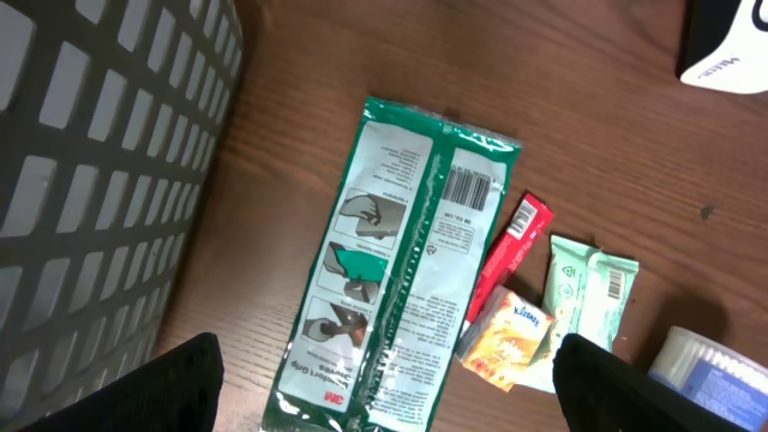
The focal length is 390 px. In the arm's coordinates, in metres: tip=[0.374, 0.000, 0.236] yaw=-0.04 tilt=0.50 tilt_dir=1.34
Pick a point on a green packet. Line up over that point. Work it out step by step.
Green packet: at (425, 181)
Spot straight below the gripper: (356, 266)
Offset right in the image ~ 0.056 m
Offset up in the image ~ 0.070 m
Image right, in the arm's axes = (cos(yaw), sin(yaw)) = (cos(-0.04), sin(-0.04)) = (0.999, -0.040)
Image up, in the arm's axes = (-sin(yaw), cos(yaw)) = (0.040, 0.999)
Move = offset right * image right + offset up * image up = 0.056 * (0.999, -0.040) + 0.070 * (0.040, 0.999) = (0.059, 0.068) m
Target = tip + move = (0.374, 0.000) + (0.059, 0.068) = (0.433, 0.068) m
Length of the move = sqrt(0.059**2 + 0.068**2) = 0.090 m
Lined up before the move (within 0.02 m)? 0.090 >= 0.02, so no
